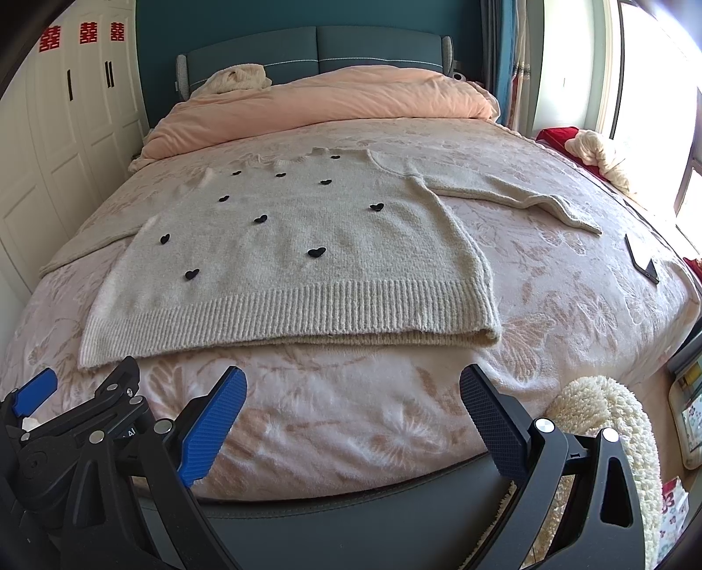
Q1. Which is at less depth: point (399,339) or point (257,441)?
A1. point (257,441)

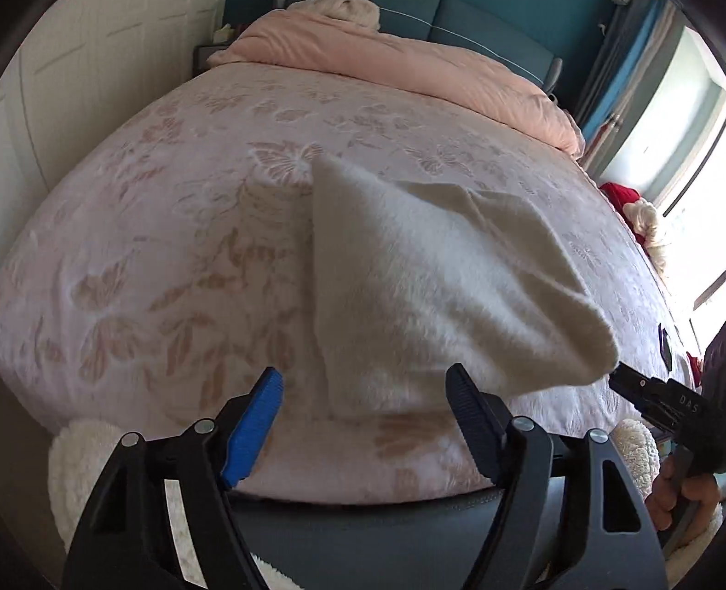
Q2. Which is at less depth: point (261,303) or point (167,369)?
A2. point (167,369)

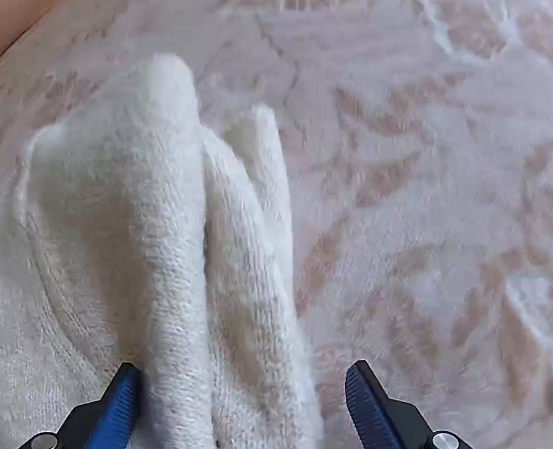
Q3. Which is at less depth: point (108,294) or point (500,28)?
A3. point (108,294)

